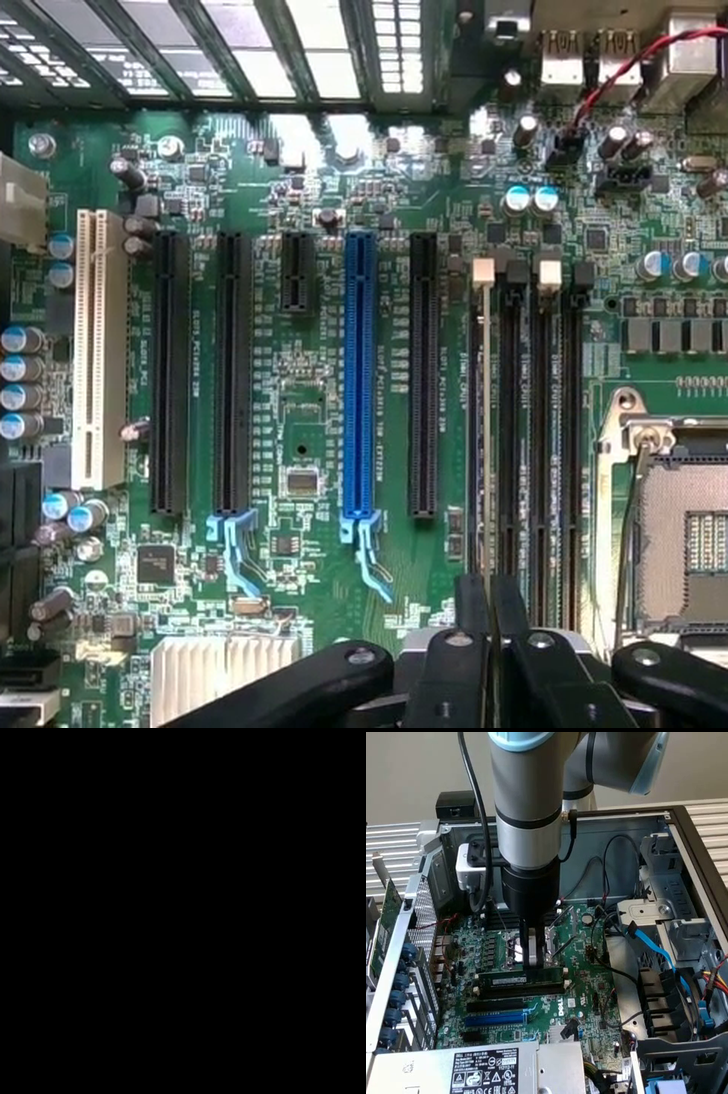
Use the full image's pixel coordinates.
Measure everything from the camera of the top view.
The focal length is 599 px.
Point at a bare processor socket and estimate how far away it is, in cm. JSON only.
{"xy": [710, 538], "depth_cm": 19.7}
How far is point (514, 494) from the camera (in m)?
0.196
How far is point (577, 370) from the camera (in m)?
0.198
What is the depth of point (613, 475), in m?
0.198
